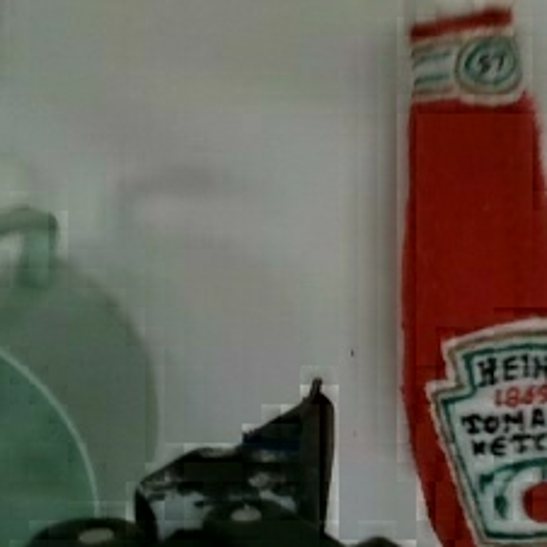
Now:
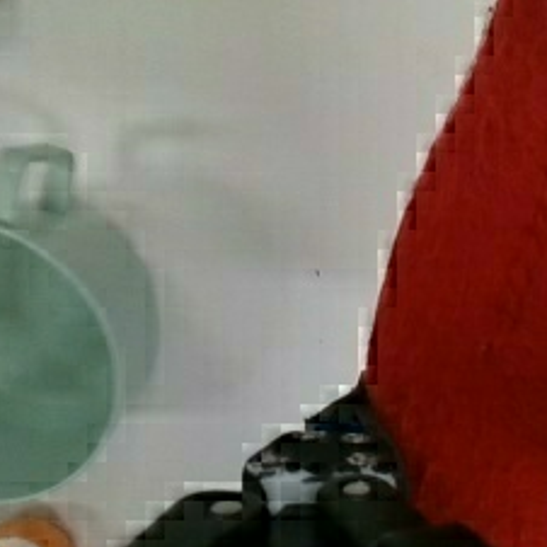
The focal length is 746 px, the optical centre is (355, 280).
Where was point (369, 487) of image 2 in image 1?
on the gripper
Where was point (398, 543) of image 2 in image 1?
on the gripper
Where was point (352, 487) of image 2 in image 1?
on the gripper
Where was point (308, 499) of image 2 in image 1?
on the gripper
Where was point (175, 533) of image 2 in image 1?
on the gripper
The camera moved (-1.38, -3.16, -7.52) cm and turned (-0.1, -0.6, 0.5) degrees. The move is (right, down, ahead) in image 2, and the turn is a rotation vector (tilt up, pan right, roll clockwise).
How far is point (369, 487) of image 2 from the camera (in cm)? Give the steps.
Match in image 1: it moves with the camera, so can't triangulate
Depth by eye ≈ 11.0 cm
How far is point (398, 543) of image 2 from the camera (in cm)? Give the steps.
Match in image 1: it moves with the camera, so can't triangulate
Depth by eye ≈ 8.8 cm
